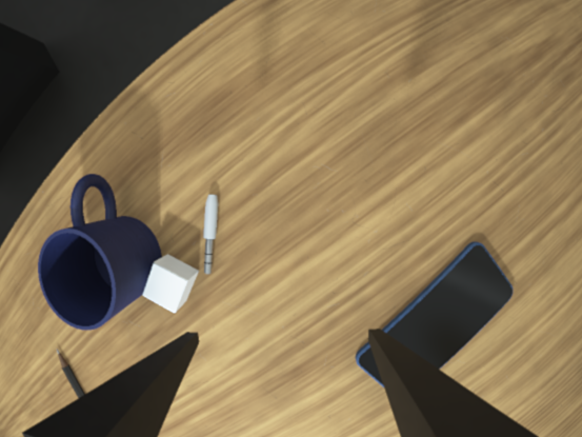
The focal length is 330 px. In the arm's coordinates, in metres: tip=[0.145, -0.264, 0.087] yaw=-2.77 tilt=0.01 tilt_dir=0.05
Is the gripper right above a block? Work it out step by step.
Block: pixel (169, 282)
Going straight down, the gripper lands at: (289, 276)
Error right in the picture ≈ -0.092 m
Error up in the picture ≈ 0.005 m
Picture right, in the arm's axes = (cos(yaw), sin(yaw)) = (cos(-2.77), sin(-2.77)) = (-0.932, -0.363)
Picture up, in the arm's axes = (-sin(yaw), cos(yaw)) = (0.363, -0.932)
Move = error right * picture right + error up * picture up = -0.092 * (-0.932, -0.363) + 0.005 * (0.363, -0.932) = (0.088, 0.029) m
New position = tip + move = (0.145, -0.264) + (0.088, 0.029) = (0.233, -0.235) m
Length of the move = sqrt(0.088^2 + 0.029^2) = 0.093 m
Lined up (within 0.02 m)? 0.093 >= 0.02, so no
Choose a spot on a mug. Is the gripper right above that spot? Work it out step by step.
Mug: pixel (83, 267)
Going straight down, the gripper lands at: (289, 276)
Error right in the picture ≈ -0.180 m
Error up in the picture ≈ 0.014 m
Picture right, in the arm's axes = (cos(yaw), sin(yaw)) = (cos(-2.77), sin(-2.77)) = (-0.932, -0.363)
Picture up, in the arm's axes = (-sin(yaw), cos(yaw)) = (0.363, -0.932)
Move = error right * picture right + error up * picture up = -0.180 * (-0.932, -0.363) + 0.014 * (0.363, -0.932) = (0.173, 0.052) m
New position = tip + move = (0.145, -0.264) + (0.173, 0.052) = (0.318, -0.212) m
Length of the move = sqrt(0.173^2 + 0.052^2) = 0.181 m
Lined up (within 0.02 m)? 0.181 >= 0.02, so no
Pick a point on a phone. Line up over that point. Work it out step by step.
Phone: pixel (447, 310)
Going straight down, the gripper lands at: (289, 276)
Error right in the picture ≈ 0.138 m
Error up in the picture ≈ -0.033 m
Picture right, in the arm's axes = (cos(yaw), sin(yaw)) = (cos(-2.77), sin(-2.77)) = (-0.932, -0.363)
Picture up, in the arm's axes = (-sin(yaw), cos(yaw)) = (0.363, -0.932)
Move = error right * picture right + error up * picture up = 0.138 * (-0.932, -0.363) + (-0.033) * (0.363, -0.932) = (-0.141, -0.019) m
New position = tip + move = (0.145, -0.264) + (-0.141, -0.019) = (0.004, -0.283) m
Length of the move = sqrt((-0.141)^2 + (-0.019)^2) = 0.142 m
Already lined up (within 0.02 m)? 0.142 >= 0.02, so no
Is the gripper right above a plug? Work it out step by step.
Plug: pixel (209, 230)
Going straight down, the gripper lands at: (289, 276)
Error right in the picture ≈ -0.061 m
Error up in the picture ≈ 0.041 m
Picture right, in the arm's axes = (cos(yaw), sin(yaw)) = (cos(-2.77), sin(-2.77)) = (-0.932, -0.363)
Picture up, in the arm's axes = (-sin(yaw), cos(yaw)) = (0.363, -0.932)
Move = error right * picture right + error up * picture up = -0.061 * (-0.932, -0.363) + 0.041 * (0.363, -0.932) = (0.072, -0.016) m
New position = tip + move = (0.145, -0.264) + (0.072, -0.016) = (0.217, -0.280) m
Length of the move = sqrt(0.072^2 + (-0.016)^2) = 0.074 m
Lined up (within 0.02 m)? 0.074 >= 0.02, so no
